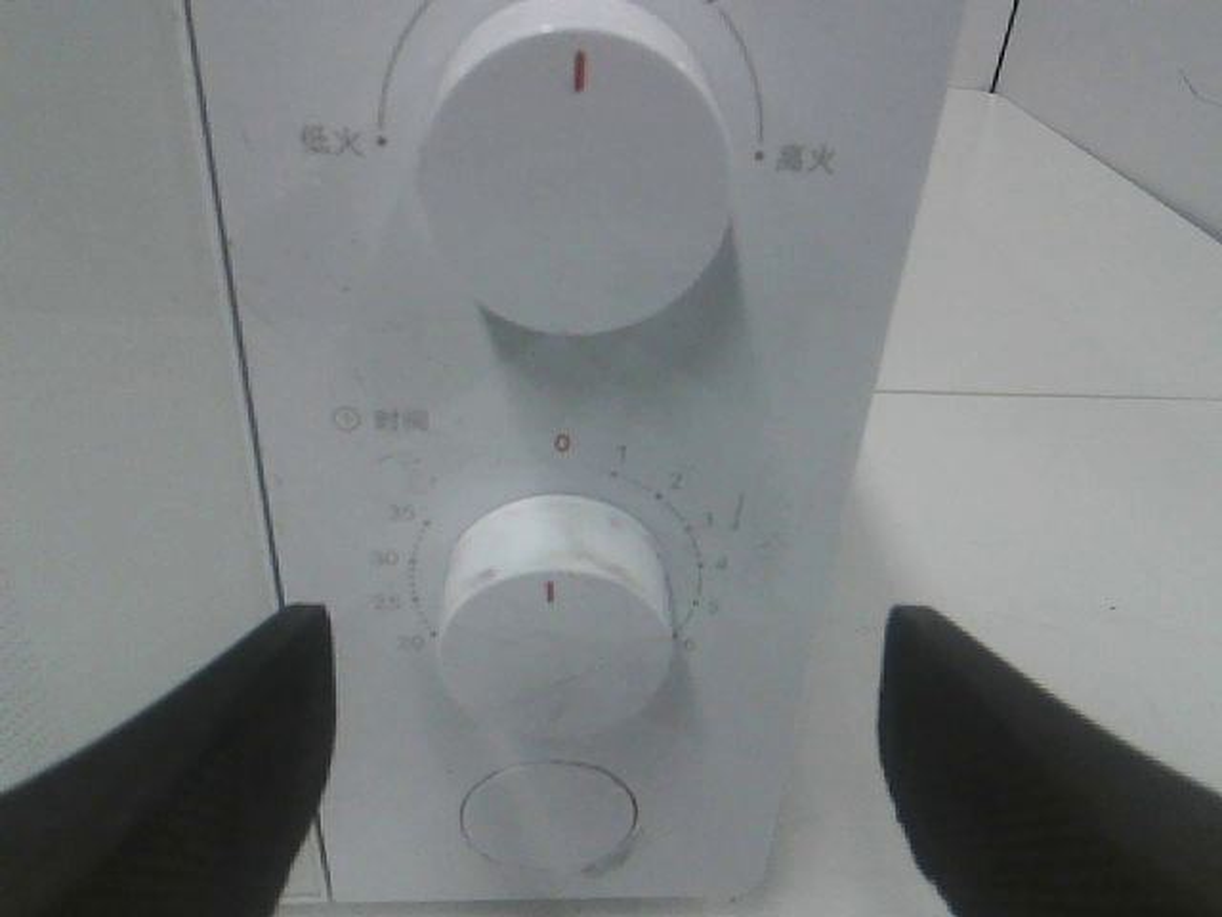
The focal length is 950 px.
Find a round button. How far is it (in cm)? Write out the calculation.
Position in the image: (575, 157)
Edges: (419, 167), (726, 167)
Size in pixels = 726 - 419 = 307 px
Real size ≈ 3.5 cm
Distance = focal length · real size / size in pixels = 950 · 3.5 / 307 = 10.8 cm
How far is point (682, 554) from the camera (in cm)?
16.1
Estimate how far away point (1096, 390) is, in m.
0.465
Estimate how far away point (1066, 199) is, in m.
0.716
